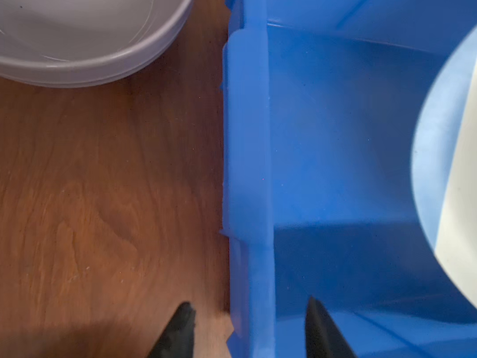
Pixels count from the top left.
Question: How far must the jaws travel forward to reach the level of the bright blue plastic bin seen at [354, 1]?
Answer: 19.5 centimetres

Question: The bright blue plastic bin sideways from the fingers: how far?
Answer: Right by 8.4 centimetres

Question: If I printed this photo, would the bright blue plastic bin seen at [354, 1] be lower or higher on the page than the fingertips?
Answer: Higher

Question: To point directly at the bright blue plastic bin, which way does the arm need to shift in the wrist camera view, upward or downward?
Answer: Up

